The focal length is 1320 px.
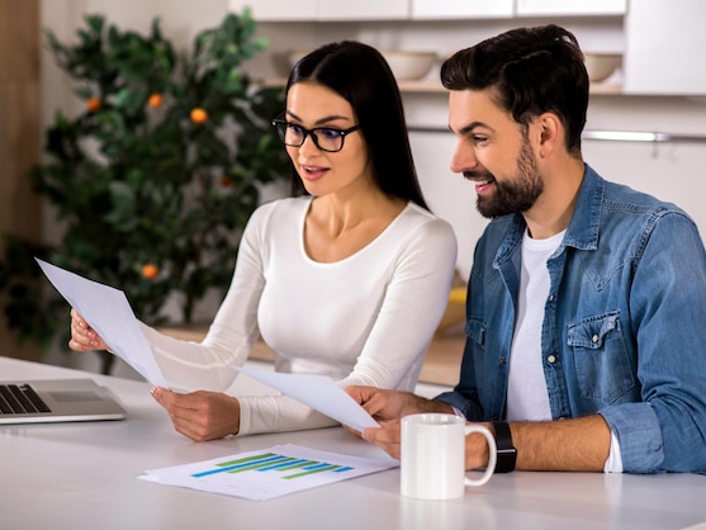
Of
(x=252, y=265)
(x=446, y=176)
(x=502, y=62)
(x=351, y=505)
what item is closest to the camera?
(x=351, y=505)

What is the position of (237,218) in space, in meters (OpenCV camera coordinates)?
(-0.37, -0.15, 4.19)

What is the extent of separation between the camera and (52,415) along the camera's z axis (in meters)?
2.13

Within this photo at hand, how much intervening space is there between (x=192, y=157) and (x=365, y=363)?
94.2 inches

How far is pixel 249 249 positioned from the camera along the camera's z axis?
2.60 meters

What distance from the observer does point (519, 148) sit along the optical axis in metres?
2.09

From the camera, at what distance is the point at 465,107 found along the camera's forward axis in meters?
2.10

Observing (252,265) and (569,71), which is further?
(252,265)

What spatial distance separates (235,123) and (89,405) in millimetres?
2376

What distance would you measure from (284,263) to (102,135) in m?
1.88

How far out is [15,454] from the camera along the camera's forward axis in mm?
1901

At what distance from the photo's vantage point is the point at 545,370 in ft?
6.87

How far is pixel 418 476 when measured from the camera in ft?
5.43

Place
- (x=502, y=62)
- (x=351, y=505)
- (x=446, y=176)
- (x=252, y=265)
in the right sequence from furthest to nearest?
1. (x=446, y=176)
2. (x=252, y=265)
3. (x=502, y=62)
4. (x=351, y=505)

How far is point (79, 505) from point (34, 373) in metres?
1.03

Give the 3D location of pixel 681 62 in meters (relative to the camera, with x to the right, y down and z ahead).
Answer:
(0.84, -0.52, 3.38)

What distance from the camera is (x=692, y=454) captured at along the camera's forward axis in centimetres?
186

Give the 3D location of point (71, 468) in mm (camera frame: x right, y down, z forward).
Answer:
(-389, 281, 1822)

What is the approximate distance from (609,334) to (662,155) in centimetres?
178

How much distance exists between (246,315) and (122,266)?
6.50 ft

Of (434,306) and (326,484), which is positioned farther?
(434,306)

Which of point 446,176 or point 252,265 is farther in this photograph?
point 446,176

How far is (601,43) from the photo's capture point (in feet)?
12.5
